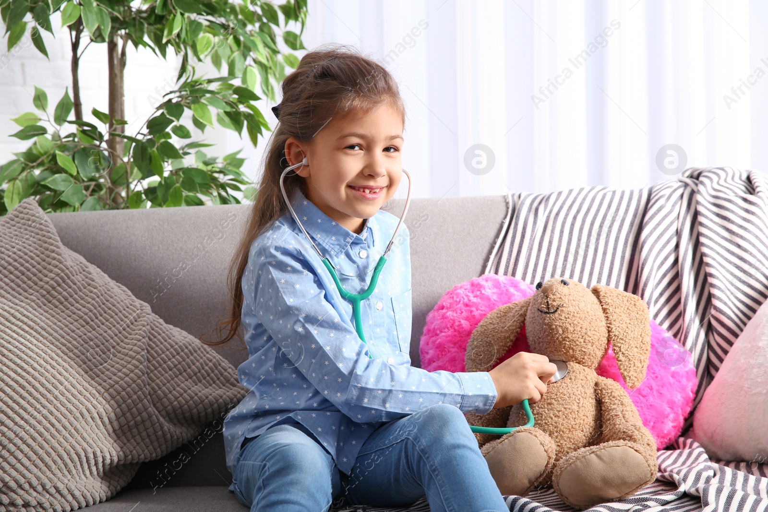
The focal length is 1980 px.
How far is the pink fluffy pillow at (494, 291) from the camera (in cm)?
218.8
